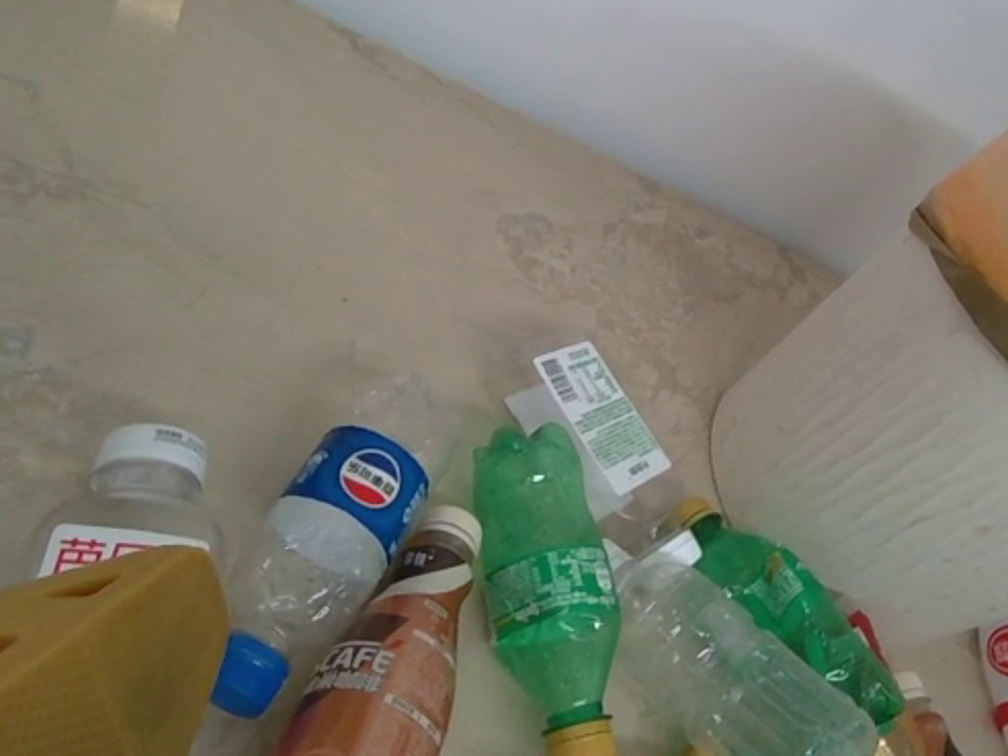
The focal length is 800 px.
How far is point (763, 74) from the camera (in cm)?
69.2
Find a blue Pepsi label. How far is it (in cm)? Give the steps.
Position in the image: (359, 472)
Opposite edges: (313, 453), (417, 512)
Span in pixels = sqrt((417 - 313)^2 + (512 - 453)^2) = 120 px
Physical span: about 5.2 cm
Depth = focal length * physical span / span in pixels = 800 * 5.2 / 120 = 34.7 cm
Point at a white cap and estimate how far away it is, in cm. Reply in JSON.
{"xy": [142, 443], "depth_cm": 31.1}
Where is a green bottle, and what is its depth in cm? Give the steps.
Position in the image: (552, 601)
Opposite edges: (487, 610), (614, 586)
Span in pixels = sqrt((614 - 487)^2 + (610 - 586)^2) = 129 px
Physical span: about 6.1 cm
Depth = focal length * physical span / span in pixels = 800 * 6.1 / 129 = 37.8 cm
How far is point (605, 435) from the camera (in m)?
0.459
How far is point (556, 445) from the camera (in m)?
0.415
